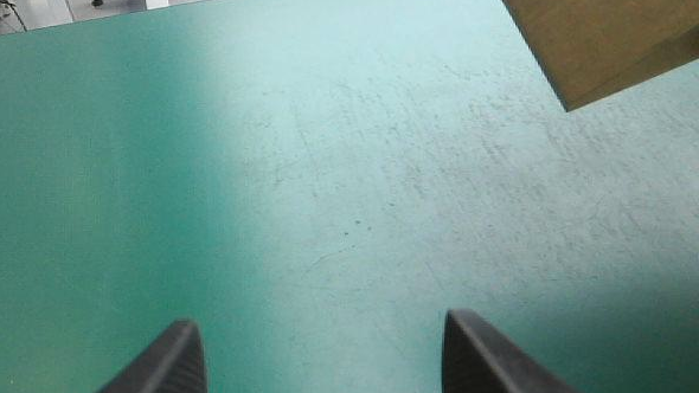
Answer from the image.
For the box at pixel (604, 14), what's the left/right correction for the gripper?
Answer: 11.6 cm to the right
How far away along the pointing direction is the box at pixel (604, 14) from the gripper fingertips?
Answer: Approximately 14.7 cm
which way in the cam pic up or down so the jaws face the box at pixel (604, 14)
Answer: Up
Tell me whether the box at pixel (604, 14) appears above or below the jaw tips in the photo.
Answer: Above
